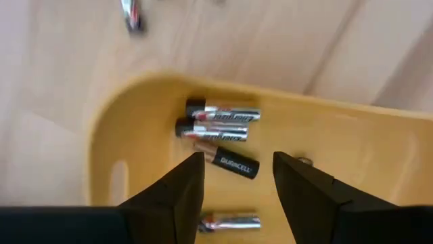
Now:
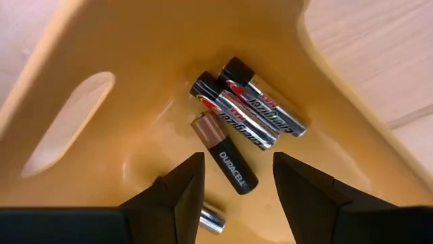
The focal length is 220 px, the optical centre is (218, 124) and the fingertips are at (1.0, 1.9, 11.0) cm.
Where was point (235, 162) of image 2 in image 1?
[234, 160]
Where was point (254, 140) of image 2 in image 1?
[234, 138]
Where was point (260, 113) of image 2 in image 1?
[225, 120]
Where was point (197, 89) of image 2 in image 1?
[179, 131]
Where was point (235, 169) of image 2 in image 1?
[237, 163]
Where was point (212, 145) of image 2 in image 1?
[212, 159]
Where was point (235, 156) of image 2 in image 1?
[231, 155]
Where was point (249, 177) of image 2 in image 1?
[251, 164]
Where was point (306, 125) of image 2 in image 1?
[257, 107]
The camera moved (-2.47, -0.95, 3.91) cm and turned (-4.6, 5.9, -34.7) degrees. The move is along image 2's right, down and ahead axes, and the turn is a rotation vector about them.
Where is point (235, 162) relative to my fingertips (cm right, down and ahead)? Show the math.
Same point in image 1: (234, 160)
Lens distortion: small
Corrected for the turn = (234, 160) rotated by (4.6, -5.9, 34.7) degrees = (195, 139)
Parallax in x = 195 − 235 = -40 px
Pixels from centre = 195 − 218 = -23 px
Depth = (focal length × move right − pixels from centre × move ahead) / parallax = (220 × (-2.47) − (-23) × 3.91) / (-40) = (-543.4 − (-89.93)) / (-40) = -453.47 / (-40) = 11.3 cm
Right of the camera = (x − centre x) × depth / focal length = (235 − 218) × 11.3 / 220 = 0.9 cm
Down from the camera = (y − centre y) × depth / focal length = (162 − 124) × 11.3 / 220 = 2.0 cm
Offset = (right, down, depth) − fingertips = (0.9, 2.0, 11.3) − (1.0, 1.9, 11.0) = (-0.1, 0.1, 0.3) cm
If I closed now, would that point be between the fingertips? yes
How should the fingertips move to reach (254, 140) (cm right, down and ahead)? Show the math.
Same point in image 1: (234, 138)
Lens distortion: small
Corrected for the turn = (234, 138) rotated by (4.6, -5.9, 34.7) degrees = (207, 121)
Parallax in x = 207 − 254 = -47 px
Pixels from centre = 207 − 218 = -11 px
Depth = (focal length × move right − pixels from centre × move ahead) / parallax = (220 × (-2.47) − (-11) × 3.91) / (-47) = (-543.4 − (-43.01)) / (-47) = -500.39 / (-47) = 10.6 cm
Right of the camera = (x − centre x) × depth / focal length = (254 − 218) × 10.6 / 220 = 1.7 cm
Down from the camera = (y − centre y) × depth / focal length = (140 − 124) × 10.6 / 220 = 0.8 cm
Offset = (right, down, depth) − fingertips = (1.7, 0.8, 10.6) − (1.0, 1.9, 11.0) = (0.7, -1.1, -0.4) cm
If I closed now, would that point be between the fingertips? maybe
